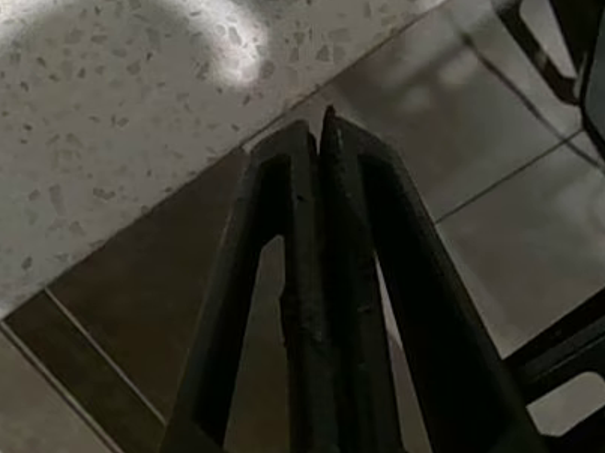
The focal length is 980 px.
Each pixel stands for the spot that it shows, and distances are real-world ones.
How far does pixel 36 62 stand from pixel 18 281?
0.191ft

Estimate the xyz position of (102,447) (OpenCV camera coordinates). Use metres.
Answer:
(-0.120, 0.131, 0.579)

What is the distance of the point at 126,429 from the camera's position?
0.605m

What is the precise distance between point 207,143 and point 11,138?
48 mm

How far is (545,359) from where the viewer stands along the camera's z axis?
1.100 ft

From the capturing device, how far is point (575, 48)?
1114 millimetres

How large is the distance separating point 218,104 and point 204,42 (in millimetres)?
15

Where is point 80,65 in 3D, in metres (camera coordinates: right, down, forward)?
(-0.052, -0.038, 0.225)

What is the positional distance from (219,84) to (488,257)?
1075 millimetres

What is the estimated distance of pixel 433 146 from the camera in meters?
1.212

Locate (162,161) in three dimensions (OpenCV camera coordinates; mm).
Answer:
(-34, -16, 233)

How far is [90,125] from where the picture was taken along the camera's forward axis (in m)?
0.231

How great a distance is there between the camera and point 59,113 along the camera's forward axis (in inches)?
9.04

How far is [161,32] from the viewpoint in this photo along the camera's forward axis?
0.221 m

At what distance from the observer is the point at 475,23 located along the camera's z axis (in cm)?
114.3

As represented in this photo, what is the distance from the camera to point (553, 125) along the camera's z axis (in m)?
1.196
